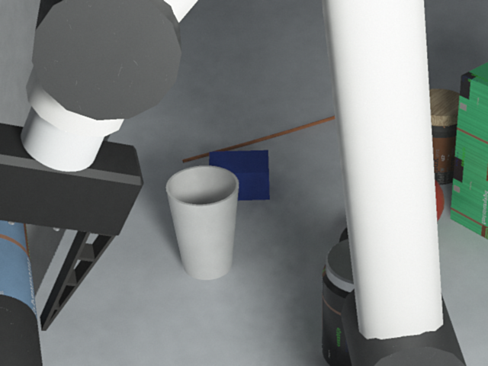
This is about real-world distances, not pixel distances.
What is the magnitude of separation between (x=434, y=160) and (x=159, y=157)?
14.79 inches

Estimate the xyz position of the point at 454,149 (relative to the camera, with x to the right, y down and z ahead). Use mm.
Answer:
(268, -42, 1482)

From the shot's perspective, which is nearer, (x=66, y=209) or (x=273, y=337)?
(x=66, y=209)

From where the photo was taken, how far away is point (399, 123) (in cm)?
82.2

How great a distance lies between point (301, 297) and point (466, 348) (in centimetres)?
19.7

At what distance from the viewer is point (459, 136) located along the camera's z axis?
138.1 cm

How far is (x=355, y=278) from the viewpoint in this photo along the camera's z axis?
0.931 m

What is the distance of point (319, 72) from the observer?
1784mm

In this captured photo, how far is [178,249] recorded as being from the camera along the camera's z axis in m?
1.419

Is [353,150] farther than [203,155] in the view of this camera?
No

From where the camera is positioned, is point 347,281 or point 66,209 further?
point 347,281

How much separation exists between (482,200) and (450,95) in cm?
17.3

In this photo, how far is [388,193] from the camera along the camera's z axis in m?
0.854

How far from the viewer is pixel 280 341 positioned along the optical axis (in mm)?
1272

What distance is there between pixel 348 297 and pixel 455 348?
0.111 meters

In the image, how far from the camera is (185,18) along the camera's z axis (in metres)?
1.961

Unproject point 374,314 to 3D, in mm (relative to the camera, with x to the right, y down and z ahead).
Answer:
(105, 105, 929)
